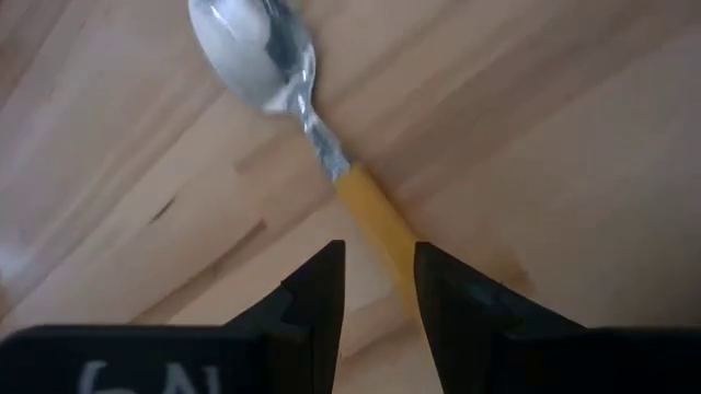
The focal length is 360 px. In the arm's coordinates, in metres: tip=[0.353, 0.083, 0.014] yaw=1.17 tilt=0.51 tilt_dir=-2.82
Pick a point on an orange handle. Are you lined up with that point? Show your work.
Orange handle: pixel (372, 213)
Going straight down, the gripper lands at: (395, 257)
Offset right in the image ≈ -0.007 m
Offset up in the image ≈ 0.014 m
Image right, in the arm's axes = (cos(yaw), sin(yaw)) = (cos(1.17), sin(1.17)) = (0.390, 0.921)
Image up, in the arm's axes = (-sin(yaw), cos(yaw)) = (-0.921, 0.390)
Move = offset right × image right + offset up × image up = -0.007 × (0.390, 0.921) + 0.014 × (-0.921, 0.390) = (-0.016, -0.001) m
New position = tip + move = (0.353, 0.083) + (-0.016, -0.001) = (0.337, 0.082) m
Length of the move = √((-0.016)² + (-0.001)²) = 0.016 m
Lined up (within 0.02 m)? 0.016 < 0.02, so yes
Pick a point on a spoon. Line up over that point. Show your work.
Spoon: pixel (257, 49)
Going straight down, the gripper lands at: (395, 257)
Offset right in the image ≈ -0.050 m
Offset up in the image ≈ 0.077 m
Image right, in the arm's axes = (cos(yaw), sin(yaw)) = (cos(1.17), sin(1.17)) = (0.390, 0.921)
Image up, in the arm's axes = (-sin(yaw), cos(yaw)) = (-0.921, 0.390)
Move = offset right × image right + offset up × image up = -0.050 × (0.390, 0.921) + 0.077 × (-0.921, 0.390) = (-0.090, -0.016) m
New position = tip + move = (0.353, 0.083) + (-0.090, -0.016) = (0.263, 0.067) m
Length of the move = √((-0.090)² + (-0.016)²) = 0.091 m
Lined up before the move (within 0.02 m)? 0.091 ≥ 0.02, so no
